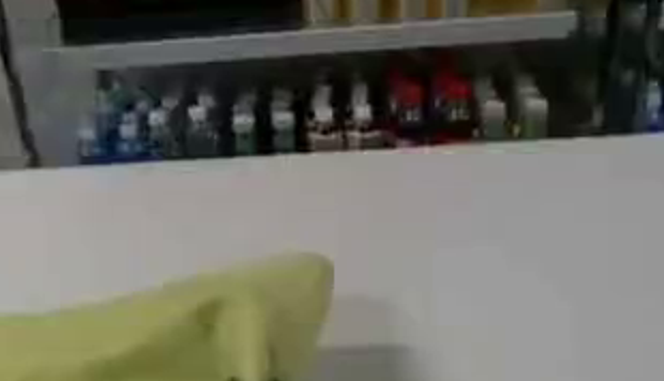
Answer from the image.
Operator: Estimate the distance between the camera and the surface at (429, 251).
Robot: 1.3 ft.
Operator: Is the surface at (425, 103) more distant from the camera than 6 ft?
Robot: No.
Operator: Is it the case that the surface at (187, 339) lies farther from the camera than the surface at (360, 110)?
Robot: No.
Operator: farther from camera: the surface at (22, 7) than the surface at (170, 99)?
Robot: Yes.
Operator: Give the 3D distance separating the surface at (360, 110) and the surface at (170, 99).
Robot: 1.2 ft.
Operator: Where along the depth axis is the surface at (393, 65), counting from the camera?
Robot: 4.5 ft.
